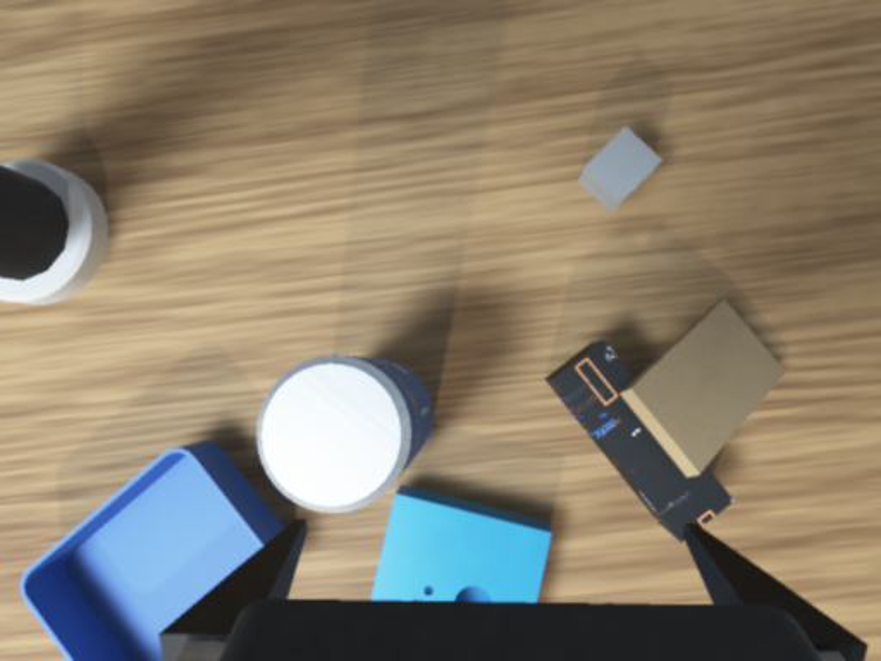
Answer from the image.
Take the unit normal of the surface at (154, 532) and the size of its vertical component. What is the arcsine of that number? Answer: 90°.
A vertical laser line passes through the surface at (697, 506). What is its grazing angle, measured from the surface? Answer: 90°.
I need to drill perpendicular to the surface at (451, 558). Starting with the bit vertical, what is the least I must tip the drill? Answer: 0°.
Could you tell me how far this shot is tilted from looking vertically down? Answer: 5°.
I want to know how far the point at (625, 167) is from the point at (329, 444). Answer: 8.9 inches.
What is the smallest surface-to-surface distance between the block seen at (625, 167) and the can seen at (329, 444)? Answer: 6.0 inches.
